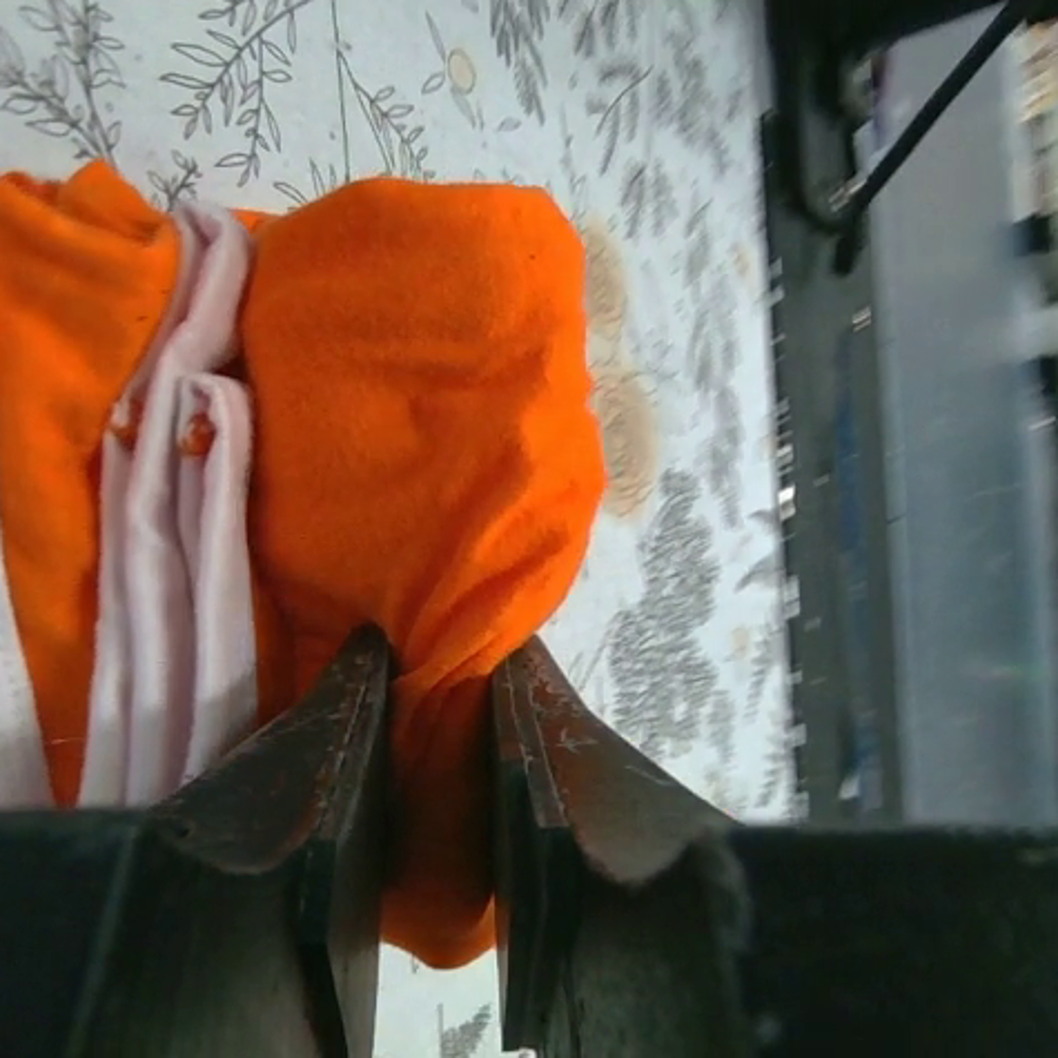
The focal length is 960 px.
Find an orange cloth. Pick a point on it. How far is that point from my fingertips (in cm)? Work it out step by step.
Where the fingertips would meet: pixel (451, 654), depth ≈ 14.9 cm
Orange cloth: pixel (410, 317), depth ≈ 12.6 cm
Ahead = object depth − fingertip depth = 12.6 − 14.9 = -2.3 cm
Right of the fingertips ≈ -0.5 cm
Down from the fingertips ≈ -4.7 cm
Straight-line distance = √(ahead² + right² + down²) = √((-2.3)² + (-0.5)² + (-4.7)²) = 5.3 cm
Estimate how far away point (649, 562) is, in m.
0.265
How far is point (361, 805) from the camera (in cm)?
7.8
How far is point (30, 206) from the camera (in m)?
0.107
